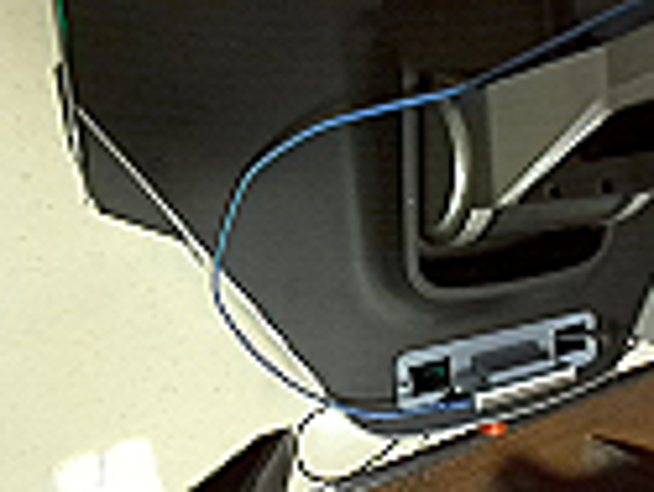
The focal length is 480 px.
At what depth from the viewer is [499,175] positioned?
297mm

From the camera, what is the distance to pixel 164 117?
1.092ft

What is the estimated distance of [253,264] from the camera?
355mm

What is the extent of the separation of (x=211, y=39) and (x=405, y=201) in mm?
177

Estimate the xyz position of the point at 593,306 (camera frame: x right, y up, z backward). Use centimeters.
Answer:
(27.1, -6.1, -46.4)

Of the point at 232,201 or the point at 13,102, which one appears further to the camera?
the point at 13,102

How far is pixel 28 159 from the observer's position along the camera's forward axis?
0.595m

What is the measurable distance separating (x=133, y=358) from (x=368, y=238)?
0.465 meters

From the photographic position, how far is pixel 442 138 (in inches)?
12.48

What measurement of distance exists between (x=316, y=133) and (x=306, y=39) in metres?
0.067

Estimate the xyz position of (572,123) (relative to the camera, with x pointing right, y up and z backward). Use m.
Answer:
(0.138, 0.069, -0.258)

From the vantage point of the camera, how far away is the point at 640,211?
46.8 centimetres

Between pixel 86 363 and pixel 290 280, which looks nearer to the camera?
pixel 290 280

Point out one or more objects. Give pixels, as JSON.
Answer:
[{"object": "blue cable", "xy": [316, 128]}]

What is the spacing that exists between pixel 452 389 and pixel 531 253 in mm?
156

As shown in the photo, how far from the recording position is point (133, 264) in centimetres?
65.3

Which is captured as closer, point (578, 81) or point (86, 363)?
point (578, 81)

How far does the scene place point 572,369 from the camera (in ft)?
1.384
